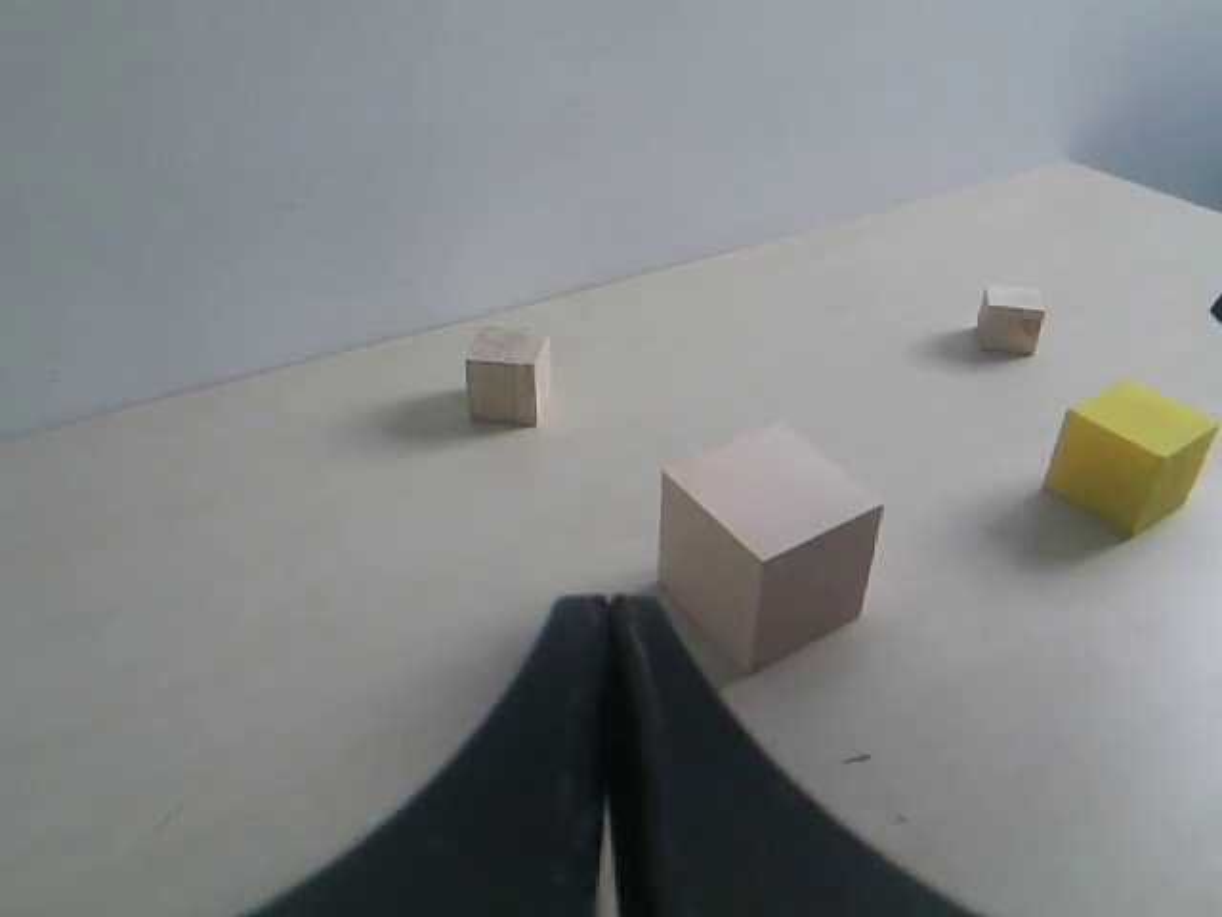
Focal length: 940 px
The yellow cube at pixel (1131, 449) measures 8.1 cm across.
